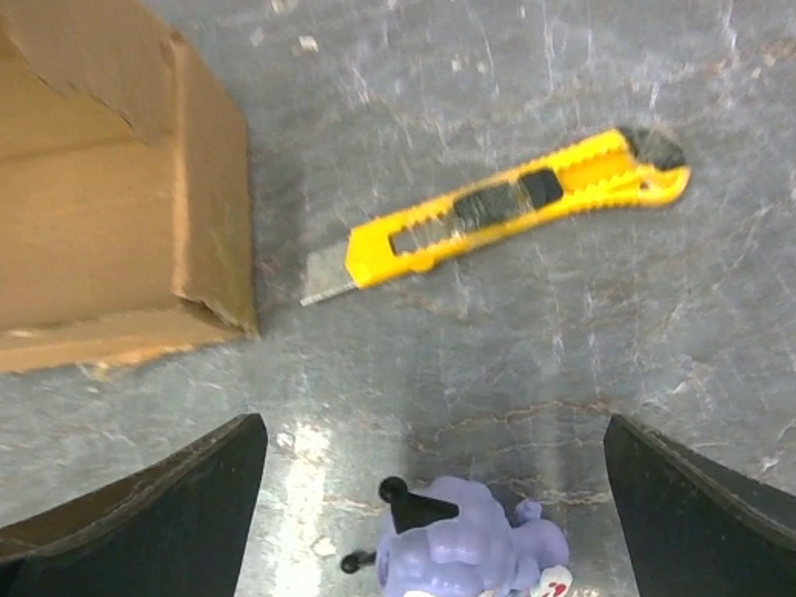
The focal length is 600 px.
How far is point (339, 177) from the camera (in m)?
0.240
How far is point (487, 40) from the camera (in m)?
0.242
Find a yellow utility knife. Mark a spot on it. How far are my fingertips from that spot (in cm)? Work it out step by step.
Where the fingertips would meet: pixel (434, 428), depth ≈ 14.9 cm
Yellow utility knife: pixel (624, 166), depth ≈ 21.8 cm
Ahead = object depth − fingertip depth = 21.8 − 14.9 = 6.9 cm
Right of the fingertips ≈ 6.8 cm
Down from the fingertips ≈ -8.5 cm
Distance = √(ahead² + right² + down²) = √(6.9² + 6.8² + (-8.5)²) = 12.9 cm
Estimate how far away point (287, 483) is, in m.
0.221
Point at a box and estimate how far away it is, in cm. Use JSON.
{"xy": [100, 193], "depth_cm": 25.1}
